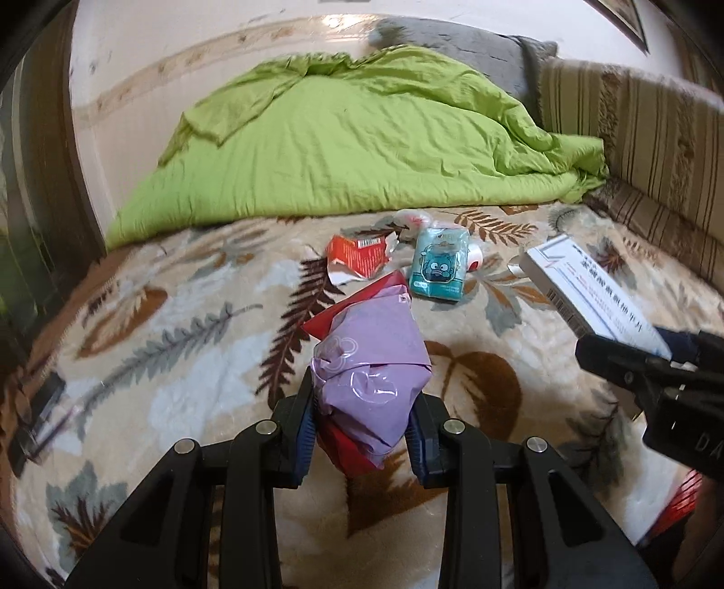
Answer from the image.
What is the depth value of the surface at (374, 335)? 91 mm
Camera distance of the surface at (340, 141)? 493 mm
Estimate how far from the lens the surface at (376, 441) is. 77 mm
Estimate how far the surface at (340, 141) lies from the surface at (376, 441) in the physical scene. 555 mm
